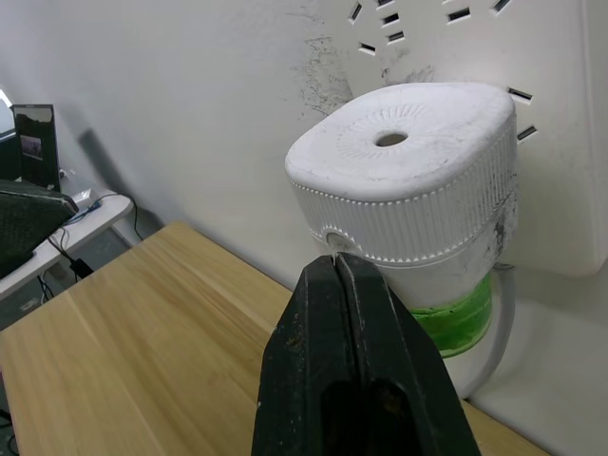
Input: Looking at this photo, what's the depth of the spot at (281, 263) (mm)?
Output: 427
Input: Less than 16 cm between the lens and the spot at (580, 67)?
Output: Yes.
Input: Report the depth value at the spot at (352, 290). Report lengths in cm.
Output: 7.9
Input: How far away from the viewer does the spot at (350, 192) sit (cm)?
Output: 8.6
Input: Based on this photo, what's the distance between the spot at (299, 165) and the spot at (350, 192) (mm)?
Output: 22
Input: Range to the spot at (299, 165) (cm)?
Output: 10.3
